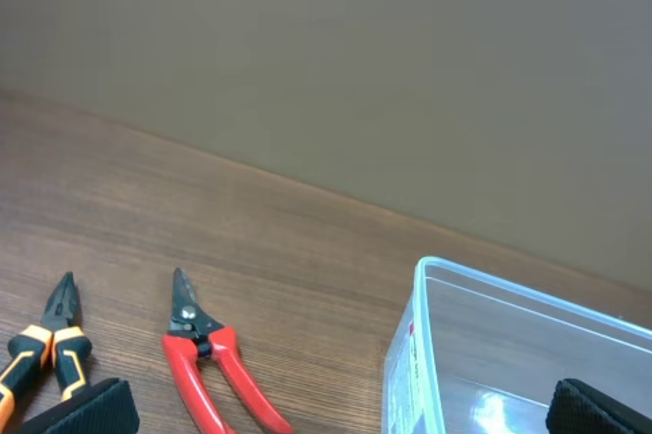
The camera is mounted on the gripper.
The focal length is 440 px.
- Seen from the wrist camera, if the arm fetches the yellow-handled pliers at 54,340 and brings it back to the gripper's starting point, is the trip back a move to the left?
- no
- Suppose the robot spins its wrist half a turn around the camera's viewing axis. Would the yellow-handled pliers at 54,340 then appear right or left of the red-handled pliers at 199,337?
- right
